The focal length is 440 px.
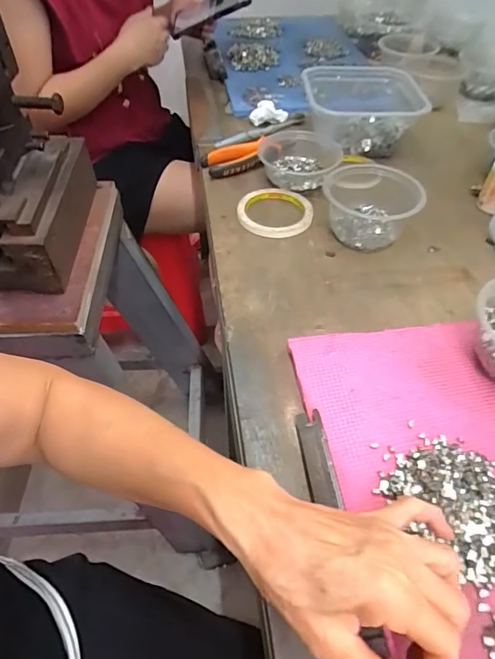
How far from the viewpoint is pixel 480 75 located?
0.810 meters

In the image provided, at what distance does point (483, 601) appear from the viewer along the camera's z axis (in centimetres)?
28.3

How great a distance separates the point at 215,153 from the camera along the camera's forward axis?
2.124 feet

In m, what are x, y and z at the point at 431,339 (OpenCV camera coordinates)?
(0.180, 0.010, 0.427)

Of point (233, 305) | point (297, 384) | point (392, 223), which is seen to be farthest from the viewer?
point (392, 223)

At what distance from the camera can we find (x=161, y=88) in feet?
3.193

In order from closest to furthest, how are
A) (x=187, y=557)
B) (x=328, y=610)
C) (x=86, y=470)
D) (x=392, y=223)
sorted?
(x=328, y=610), (x=86, y=470), (x=392, y=223), (x=187, y=557)

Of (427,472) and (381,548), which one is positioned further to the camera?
(427,472)

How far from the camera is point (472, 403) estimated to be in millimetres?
381

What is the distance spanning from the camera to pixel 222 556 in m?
0.936

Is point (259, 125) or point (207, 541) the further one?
point (207, 541)

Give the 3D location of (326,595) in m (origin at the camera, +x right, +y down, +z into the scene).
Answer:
(0.040, 0.136, 0.223)

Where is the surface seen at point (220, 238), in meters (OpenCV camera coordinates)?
(-0.034, -0.113, 0.539)

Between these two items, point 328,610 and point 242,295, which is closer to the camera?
point 328,610

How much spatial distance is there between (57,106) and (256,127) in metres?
0.358

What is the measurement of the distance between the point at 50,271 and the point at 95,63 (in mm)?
518

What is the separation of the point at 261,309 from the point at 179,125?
753 mm

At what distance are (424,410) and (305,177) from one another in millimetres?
353

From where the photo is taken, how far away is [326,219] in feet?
1.837

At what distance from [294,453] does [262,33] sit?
100.6 cm

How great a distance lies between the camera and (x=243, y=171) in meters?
0.628

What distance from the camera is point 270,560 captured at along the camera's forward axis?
235 millimetres

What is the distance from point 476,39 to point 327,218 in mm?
662
